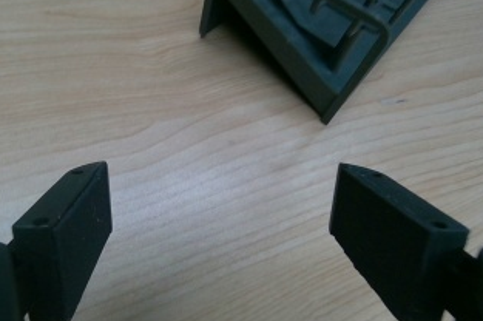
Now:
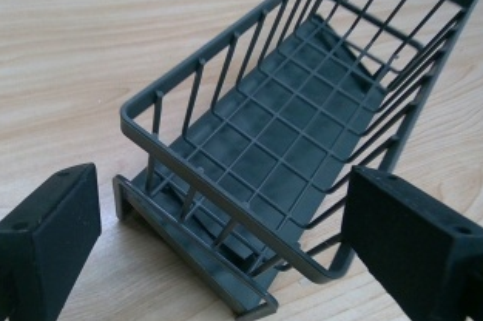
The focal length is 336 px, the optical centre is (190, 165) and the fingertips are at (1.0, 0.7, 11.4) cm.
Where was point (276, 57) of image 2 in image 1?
out of view
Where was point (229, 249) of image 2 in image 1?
[319, 39]
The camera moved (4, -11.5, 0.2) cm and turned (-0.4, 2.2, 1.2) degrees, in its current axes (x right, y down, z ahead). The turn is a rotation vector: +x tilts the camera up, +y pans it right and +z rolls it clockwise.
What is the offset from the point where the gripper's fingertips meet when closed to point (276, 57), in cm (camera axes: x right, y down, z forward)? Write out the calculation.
Same point in image 1: out of view, so can't triangulate
Depth ≈ 28.1 cm
Right of the camera = (x − centre x) × depth ÷ focal length = (276 − 190) × 28.1 ÷ 336 = 7.2 cm
Down from the camera = (y − centre y) × depth ÷ focal length = (57 − 165) × 28.1 ÷ 336 = -9.0 cm
From the fingertips = (right, down, depth) − fingertips = (7.2, -9.0, 28.1) − (1.0, 0.7, 11.4) = (6.2, -9.7, 16.7) cm
Would the fingertips close on that exact spot? no
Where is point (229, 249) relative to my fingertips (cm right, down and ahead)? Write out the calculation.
Same point in image 1: (319, 39)
Lens distortion: small
Without the rotation = (319, 39) rotated by (0.4, -2.2, -1.2) degrees = (302, 36)
Disparity in y = 36 − 249 = -213 px
Pixels from centre = 36 − 165 = -129 px
Depth = (focal length × move down − pixels from centre × move ahead) ÷ disparity = (336 × (-11.5) − (-129) × 0.2) ÷ (-213) = (-3864 − (-25.8)) ÷ (-213) = -3838.2 ÷ (-213) = 18.0 cm
Right of the camera = (x − centre x) × depth ÷ focal length = (229 − 190) × 18.0 ÷ 336 = 2.1 cm
Down from the camera = (y − centre y) × depth ÷ focal length = (249 − 165) × 18.0 ÷ 336 = 4.5 cm
From the fingertips = (right, down, depth) − fingertips = (2.1, 4.5, 18.0) − (1.0, 0.7, 11.4) = (1.1, 3.8, 6.6) cm
Would the fingertips close on that exact spot? no
